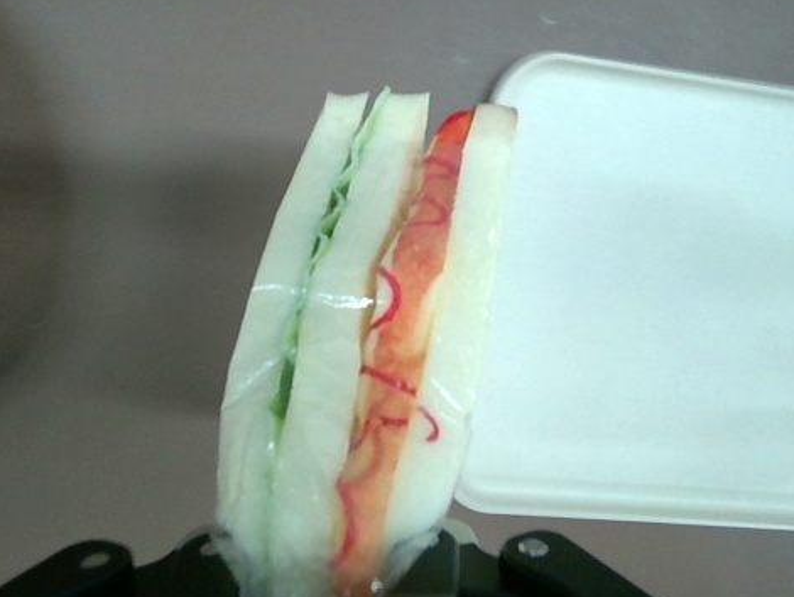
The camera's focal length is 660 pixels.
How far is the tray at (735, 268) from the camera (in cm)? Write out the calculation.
True size ≈ 27.2 cm
Edge pixels: (708, 523), (747, 83)
Size in the image = √((747 - 708)² + (523 - 83)²) = 442 px
Depth = focal length × true size / size in the image = 660 × 27.2 / 442 = 40.6 cm
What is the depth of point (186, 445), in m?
0.38
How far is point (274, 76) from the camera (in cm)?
34.2
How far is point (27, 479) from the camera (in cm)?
37.3
